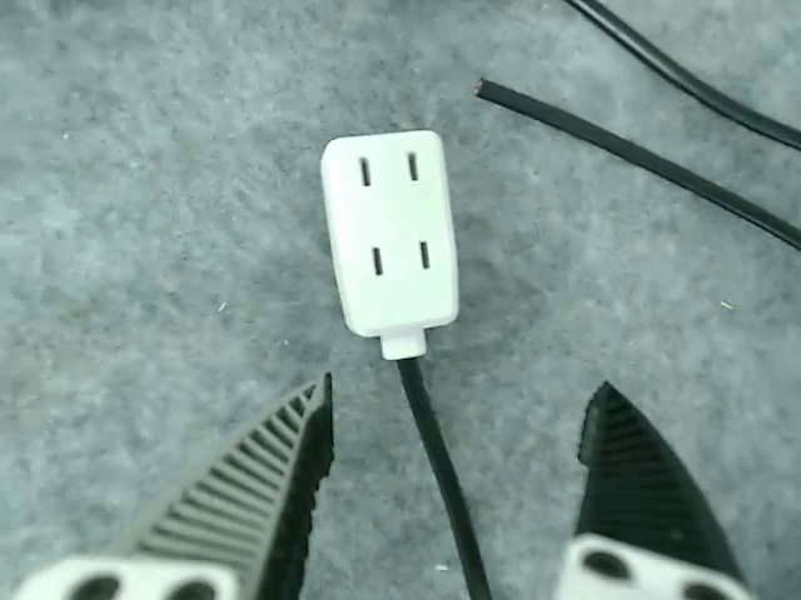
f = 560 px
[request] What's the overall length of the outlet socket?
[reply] 57 millimeters.
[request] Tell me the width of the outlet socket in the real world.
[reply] Something like 31 millimeters.
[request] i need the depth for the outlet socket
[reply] The camera is 140 millimeters from the outlet socket.
